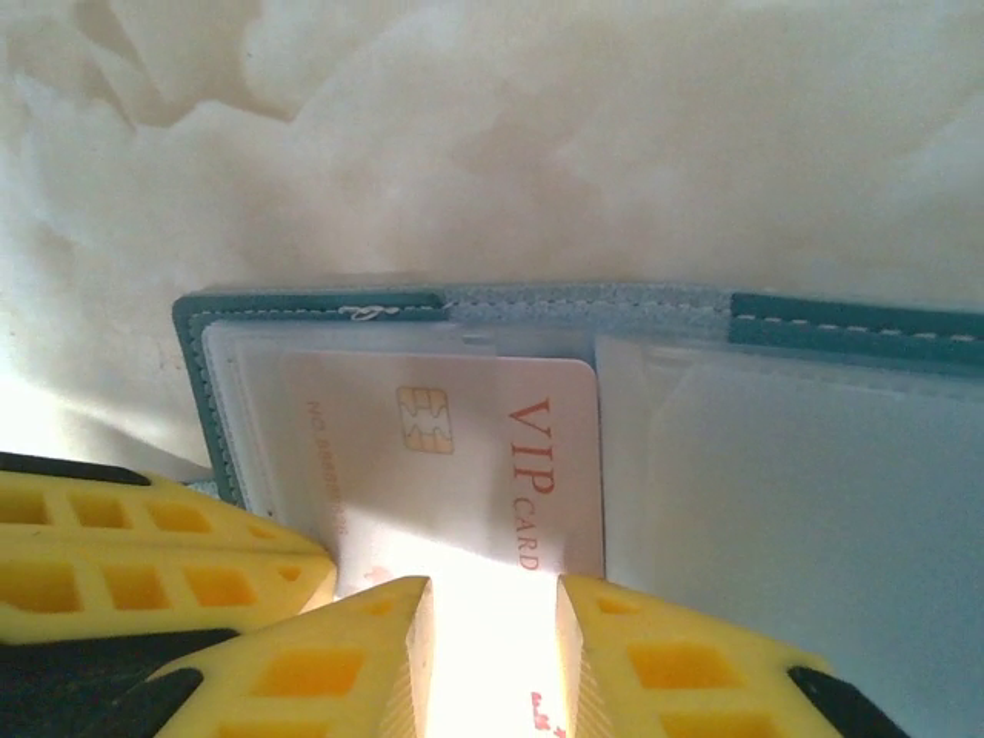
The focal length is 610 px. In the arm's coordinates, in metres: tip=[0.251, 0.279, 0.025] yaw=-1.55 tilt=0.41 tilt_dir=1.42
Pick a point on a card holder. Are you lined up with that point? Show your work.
Card holder: pixel (794, 460)
Where the gripper would land: (517, 567)
Gap right in the image ≈ 0.039 m
Gap up in the image ≈ 0.025 m
Image right, in the arm's axes = (cos(yaw), sin(yaw)) = (cos(-1.55), sin(-1.55)) = (0.021, -1.000)
Image up, in the arm's axes = (-sin(yaw), cos(yaw)) = (1.000, 0.021)
Move = gap right * image right + gap up * image up = 0.039 * (0.021, -1.000) + 0.025 * (1.000, 0.021) = (0.026, -0.038) m
Target = tip + move = (0.251, 0.279) + (0.026, -0.038) = (0.277, 0.241) m
Distance to move = sqrt(0.026^2 + (-0.038)^2) = 0.046 m
Lined up (within 0.02 m)? 0.046 >= 0.02, so no
